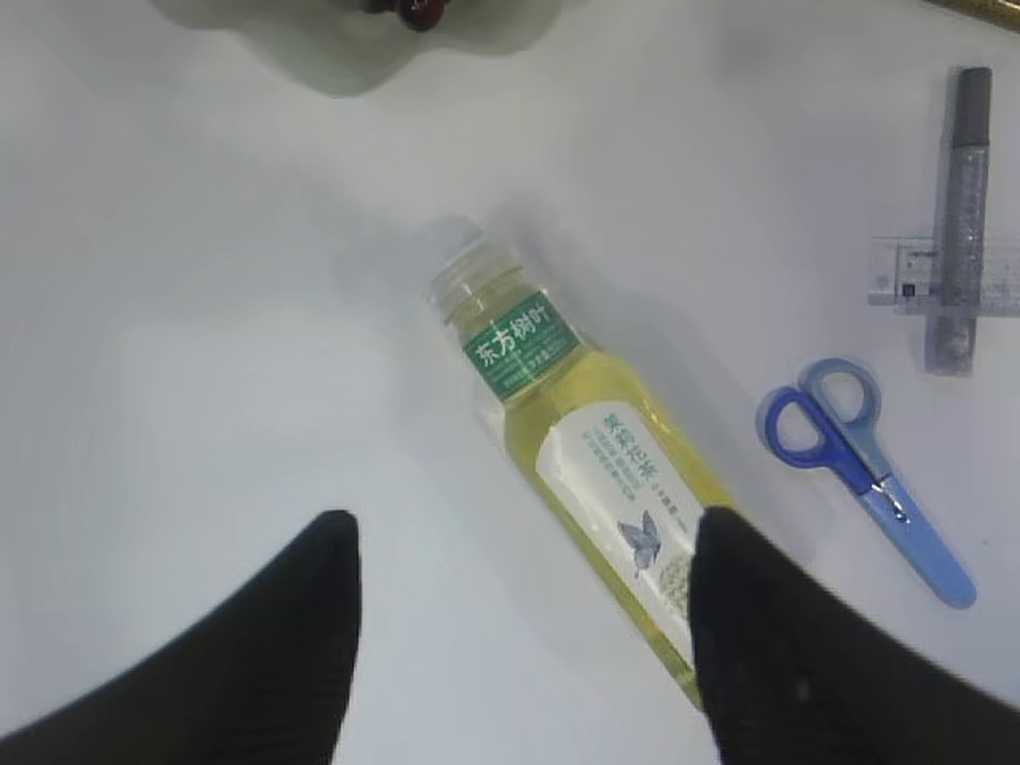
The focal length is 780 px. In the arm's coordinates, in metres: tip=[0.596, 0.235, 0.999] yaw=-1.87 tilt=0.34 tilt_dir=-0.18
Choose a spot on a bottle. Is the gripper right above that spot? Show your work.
Bottle: at (582, 453)
Spot straight below the gripper: (539, 429)
Offset right in the picture: about 0.016 m
Offset up in the picture: about -0.009 m
Picture right, in the arm's axes = (cos(yaw), sin(yaw)) = (cos(-1.87), sin(-1.87)) = (-0.295, -0.956)
Picture up, in the arm's axes = (-sin(yaw), cos(yaw)) = (0.956, -0.295)
Move = offset right * picture right + offset up * picture up = 0.016 * (-0.295, -0.956) + (-0.009) * (0.956, -0.295) = (-0.013, -0.013) m
New position = tip + move = (0.596, 0.235) + (-0.013, -0.013) = (0.583, 0.222) m
Length of the move = sqrt((-0.013)^2 + (-0.013)^2) = 0.018 m
Lined up (within 0.02 m)? 0.018 < 0.02, so yes
